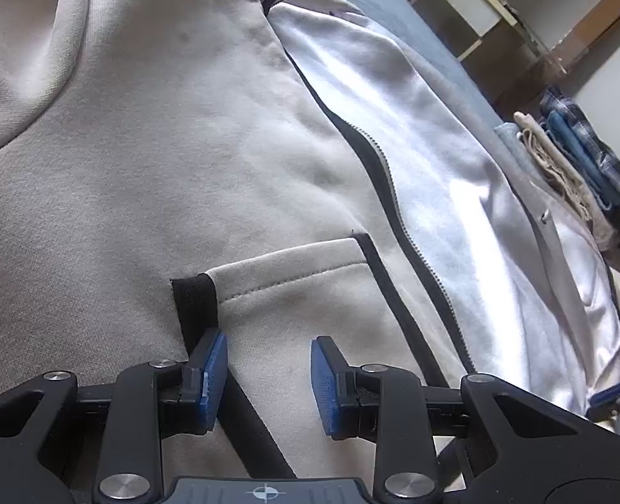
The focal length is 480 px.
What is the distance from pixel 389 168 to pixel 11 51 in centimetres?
22.2

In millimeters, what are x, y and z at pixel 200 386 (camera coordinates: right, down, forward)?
(-22, 28, 96)

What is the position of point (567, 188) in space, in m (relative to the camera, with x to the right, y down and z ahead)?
(0.385, -0.089, 0.638)

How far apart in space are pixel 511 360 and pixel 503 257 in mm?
124

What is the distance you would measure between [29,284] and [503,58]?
68.93 inches

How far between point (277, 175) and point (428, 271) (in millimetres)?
110

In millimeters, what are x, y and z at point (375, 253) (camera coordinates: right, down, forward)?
(33, 1, 240)

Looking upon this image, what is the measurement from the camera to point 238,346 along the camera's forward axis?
152 mm

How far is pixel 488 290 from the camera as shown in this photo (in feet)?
1.051

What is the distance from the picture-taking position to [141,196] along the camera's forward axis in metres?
0.149

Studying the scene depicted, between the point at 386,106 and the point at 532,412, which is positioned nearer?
the point at 532,412

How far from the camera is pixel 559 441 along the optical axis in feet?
0.221

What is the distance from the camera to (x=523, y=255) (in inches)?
15.99

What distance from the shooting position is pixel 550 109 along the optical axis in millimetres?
652

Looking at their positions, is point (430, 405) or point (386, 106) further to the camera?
point (386, 106)

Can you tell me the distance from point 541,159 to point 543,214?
290 mm

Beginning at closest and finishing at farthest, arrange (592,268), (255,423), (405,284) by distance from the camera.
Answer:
1. (255,423)
2. (405,284)
3. (592,268)

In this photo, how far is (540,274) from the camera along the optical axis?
0.408m

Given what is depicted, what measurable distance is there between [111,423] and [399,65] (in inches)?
15.73

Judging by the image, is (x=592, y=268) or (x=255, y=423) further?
(x=592, y=268)

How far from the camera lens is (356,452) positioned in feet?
0.522

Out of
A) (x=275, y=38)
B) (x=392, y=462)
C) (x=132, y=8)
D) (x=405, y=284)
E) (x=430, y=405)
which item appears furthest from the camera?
(x=275, y=38)

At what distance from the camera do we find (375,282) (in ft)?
0.741
